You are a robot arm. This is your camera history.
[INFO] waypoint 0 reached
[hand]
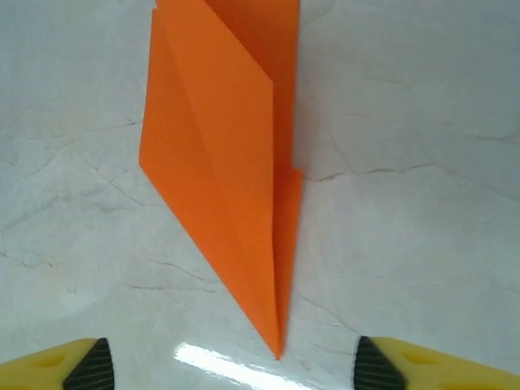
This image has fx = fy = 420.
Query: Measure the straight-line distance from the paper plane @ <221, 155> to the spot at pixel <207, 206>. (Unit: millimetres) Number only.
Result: 39
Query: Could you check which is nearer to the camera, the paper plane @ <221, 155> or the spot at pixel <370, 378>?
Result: spot at pixel <370, 378>
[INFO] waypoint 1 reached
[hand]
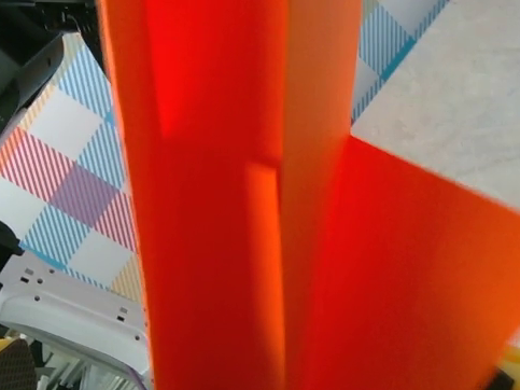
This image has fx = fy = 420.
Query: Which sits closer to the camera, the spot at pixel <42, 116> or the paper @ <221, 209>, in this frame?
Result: paper @ <221, 209>
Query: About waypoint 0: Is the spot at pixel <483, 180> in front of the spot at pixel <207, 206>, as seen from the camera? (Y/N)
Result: Y
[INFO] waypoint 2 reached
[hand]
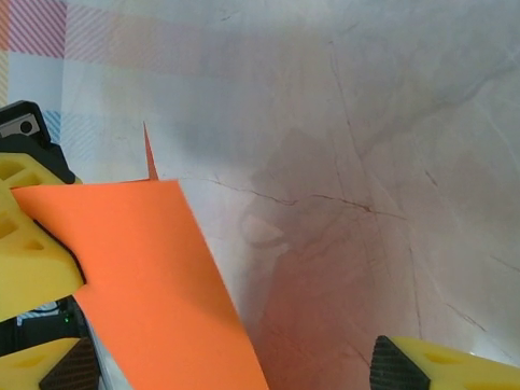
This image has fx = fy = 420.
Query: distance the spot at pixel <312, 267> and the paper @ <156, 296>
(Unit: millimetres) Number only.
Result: 62
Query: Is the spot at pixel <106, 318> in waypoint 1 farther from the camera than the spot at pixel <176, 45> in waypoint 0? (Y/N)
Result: Y
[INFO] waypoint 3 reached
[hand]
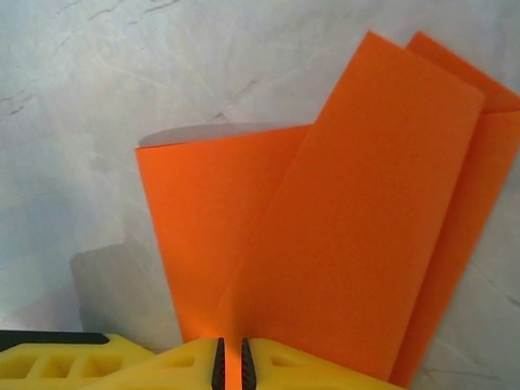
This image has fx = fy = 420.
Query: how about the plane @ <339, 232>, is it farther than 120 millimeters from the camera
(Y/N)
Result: N
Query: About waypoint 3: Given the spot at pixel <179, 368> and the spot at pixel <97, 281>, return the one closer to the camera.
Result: spot at pixel <179, 368>
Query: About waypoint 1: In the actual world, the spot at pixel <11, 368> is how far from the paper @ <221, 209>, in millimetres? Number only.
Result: 62
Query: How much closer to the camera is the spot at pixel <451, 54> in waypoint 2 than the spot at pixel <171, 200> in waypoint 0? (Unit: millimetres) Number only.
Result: 130
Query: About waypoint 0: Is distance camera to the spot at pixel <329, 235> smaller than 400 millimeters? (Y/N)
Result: Y
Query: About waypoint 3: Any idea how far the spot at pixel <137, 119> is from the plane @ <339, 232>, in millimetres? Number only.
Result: 53
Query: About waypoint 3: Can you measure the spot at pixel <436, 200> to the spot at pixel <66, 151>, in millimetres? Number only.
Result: 98
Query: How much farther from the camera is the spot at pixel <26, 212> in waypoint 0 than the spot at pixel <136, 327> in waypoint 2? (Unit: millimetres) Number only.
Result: 155
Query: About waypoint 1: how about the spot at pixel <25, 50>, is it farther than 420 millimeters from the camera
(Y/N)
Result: N
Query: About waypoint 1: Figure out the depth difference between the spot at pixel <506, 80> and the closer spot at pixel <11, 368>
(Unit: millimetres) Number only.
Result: 432
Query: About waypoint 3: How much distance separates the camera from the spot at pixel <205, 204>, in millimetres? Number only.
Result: 92
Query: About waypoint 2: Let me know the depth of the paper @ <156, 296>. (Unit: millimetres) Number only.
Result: 114
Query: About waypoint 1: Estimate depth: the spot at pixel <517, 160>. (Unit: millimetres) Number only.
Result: 439
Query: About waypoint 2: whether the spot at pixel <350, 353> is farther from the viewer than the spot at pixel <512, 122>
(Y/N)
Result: Y
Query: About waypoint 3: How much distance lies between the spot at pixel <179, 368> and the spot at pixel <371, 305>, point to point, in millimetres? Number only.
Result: 36
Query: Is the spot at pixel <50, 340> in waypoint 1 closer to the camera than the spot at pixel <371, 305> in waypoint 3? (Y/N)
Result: N
